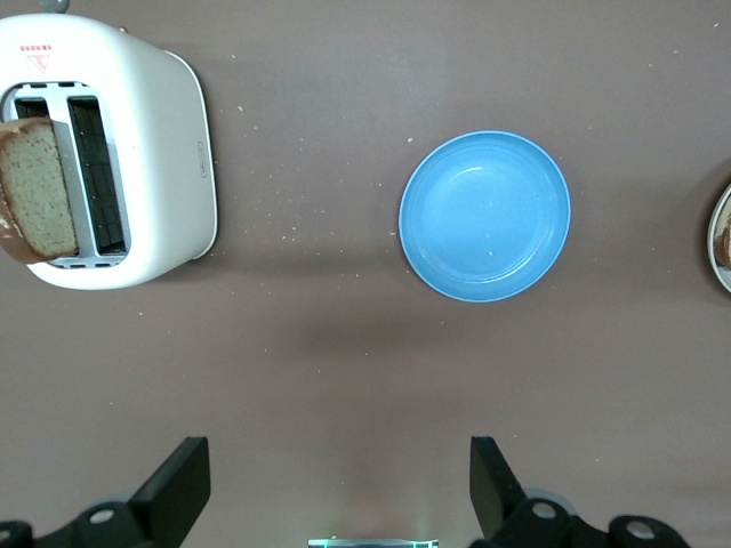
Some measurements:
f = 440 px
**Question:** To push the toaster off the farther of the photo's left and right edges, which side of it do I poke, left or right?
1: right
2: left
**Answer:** 2

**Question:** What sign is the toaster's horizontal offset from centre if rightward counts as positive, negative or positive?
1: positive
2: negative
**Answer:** 2

